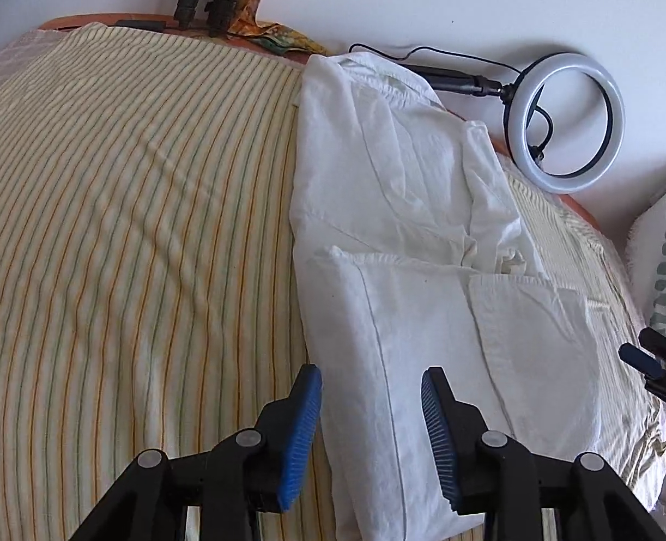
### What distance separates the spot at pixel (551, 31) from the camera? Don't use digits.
Thirty-one centimetres.

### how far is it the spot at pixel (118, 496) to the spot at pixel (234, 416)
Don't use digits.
Eight centimetres.

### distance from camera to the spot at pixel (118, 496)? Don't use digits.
Five centimetres.

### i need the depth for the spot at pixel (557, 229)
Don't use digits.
Forty centimetres.

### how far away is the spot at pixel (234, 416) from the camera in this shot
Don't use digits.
Thirteen centimetres.

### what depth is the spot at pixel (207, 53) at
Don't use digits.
Twenty-seven centimetres.

